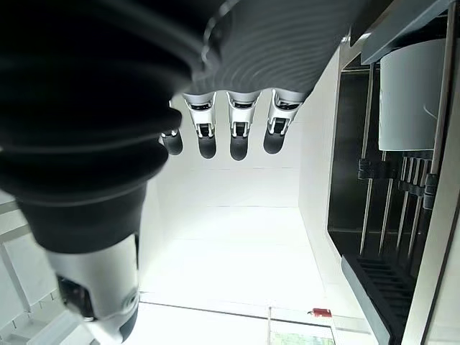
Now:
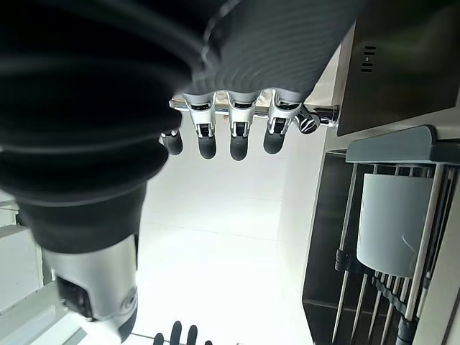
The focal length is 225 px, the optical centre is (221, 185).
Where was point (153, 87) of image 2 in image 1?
on the gripper
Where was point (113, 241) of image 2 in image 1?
on the gripper
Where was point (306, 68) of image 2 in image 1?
on the gripper
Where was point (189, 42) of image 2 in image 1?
on the gripper
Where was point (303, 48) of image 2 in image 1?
on the gripper
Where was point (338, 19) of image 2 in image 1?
on the gripper
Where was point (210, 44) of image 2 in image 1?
on the gripper
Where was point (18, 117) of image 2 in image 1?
on the gripper
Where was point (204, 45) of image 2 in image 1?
on the gripper
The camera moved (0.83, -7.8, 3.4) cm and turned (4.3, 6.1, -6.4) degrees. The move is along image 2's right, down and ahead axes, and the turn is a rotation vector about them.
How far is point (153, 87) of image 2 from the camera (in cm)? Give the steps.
Same point in image 1: it moves with the camera, so can't triangulate
Depth ≈ 5.9 cm
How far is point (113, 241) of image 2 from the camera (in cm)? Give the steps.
Same point in image 1: it moves with the camera, so can't triangulate
Depth ≈ 6.6 cm
